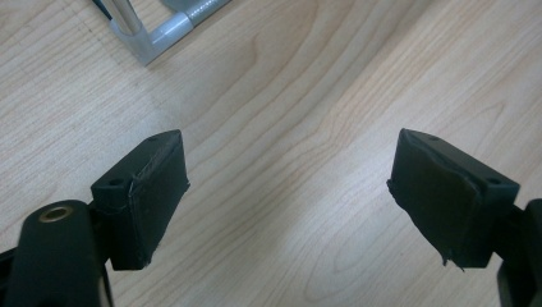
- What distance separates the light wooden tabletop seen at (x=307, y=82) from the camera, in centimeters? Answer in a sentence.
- From the viewpoint of this photo, the light wooden tabletop seen at (x=307, y=82) is 16.5 cm away.
